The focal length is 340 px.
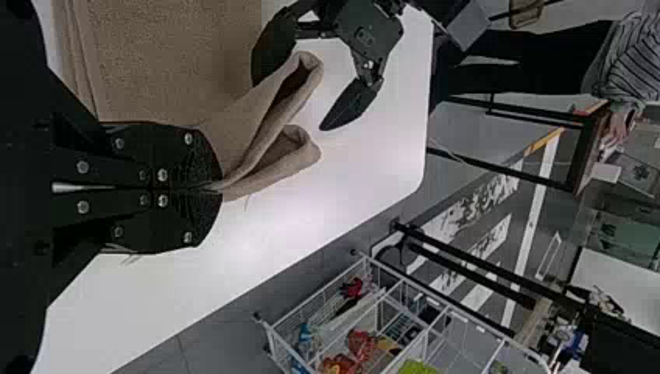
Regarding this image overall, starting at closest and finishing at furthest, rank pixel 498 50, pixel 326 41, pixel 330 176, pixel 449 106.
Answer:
pixel 326 41 → pixel 330 176 → pixel 498 50 → pixel 449 106

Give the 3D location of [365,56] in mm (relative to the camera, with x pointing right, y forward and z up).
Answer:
(32, 362, 138)

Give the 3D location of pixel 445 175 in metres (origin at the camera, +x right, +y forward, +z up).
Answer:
(0.891, 2.718, 0.082)

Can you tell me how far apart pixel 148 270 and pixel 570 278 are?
10.874 metres

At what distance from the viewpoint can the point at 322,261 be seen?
191.7 centimetres

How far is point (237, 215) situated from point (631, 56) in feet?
5.704

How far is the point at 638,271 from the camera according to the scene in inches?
300.69

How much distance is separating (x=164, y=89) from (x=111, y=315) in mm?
256

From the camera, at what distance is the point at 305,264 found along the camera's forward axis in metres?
1.828

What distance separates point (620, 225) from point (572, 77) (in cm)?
915.1

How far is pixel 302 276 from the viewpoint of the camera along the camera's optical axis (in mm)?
1843

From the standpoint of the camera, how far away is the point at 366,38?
343 mm

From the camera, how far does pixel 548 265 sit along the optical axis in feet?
23.926

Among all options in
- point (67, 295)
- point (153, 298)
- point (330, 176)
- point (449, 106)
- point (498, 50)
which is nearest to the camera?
point (67, 295)

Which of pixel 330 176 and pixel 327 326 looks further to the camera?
pixel 327 326

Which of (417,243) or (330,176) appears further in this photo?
(417,243)

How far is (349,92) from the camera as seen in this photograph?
0.423 m

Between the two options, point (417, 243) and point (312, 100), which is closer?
point (312, 100)

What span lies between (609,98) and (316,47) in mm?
1643

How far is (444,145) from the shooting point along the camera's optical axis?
2582 millimetres

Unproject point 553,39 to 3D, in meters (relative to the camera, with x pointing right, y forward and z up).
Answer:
(1.052, 1.614, 0.703)

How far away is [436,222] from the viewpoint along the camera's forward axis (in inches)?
111.86

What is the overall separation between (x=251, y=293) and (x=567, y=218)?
25.546 feet
